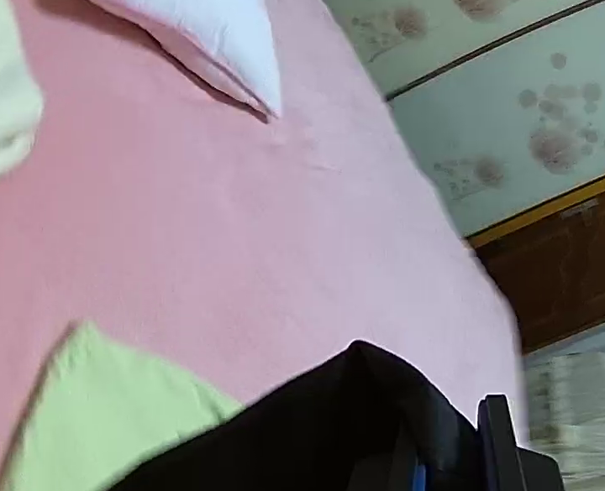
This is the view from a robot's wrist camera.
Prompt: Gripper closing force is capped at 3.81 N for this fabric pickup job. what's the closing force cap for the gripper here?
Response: The gripper closing force is capped at 3.81 N.

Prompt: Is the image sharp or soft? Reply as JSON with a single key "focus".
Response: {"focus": "soft"}

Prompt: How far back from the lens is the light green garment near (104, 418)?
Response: 329 mm.

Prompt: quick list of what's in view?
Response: A pink-covered bed, a pillow, a light green cloth, a cream cloth, pale panels with a floral print, a dark brown panel and a black object at the bottom edge.

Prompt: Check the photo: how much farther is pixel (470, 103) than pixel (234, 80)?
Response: 1319 mm.

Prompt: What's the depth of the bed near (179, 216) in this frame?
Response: 503 mm.

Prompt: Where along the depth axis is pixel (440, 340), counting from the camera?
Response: 958 mm.

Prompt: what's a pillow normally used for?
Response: A pillow is normally used to support the head while resting or sleeping.

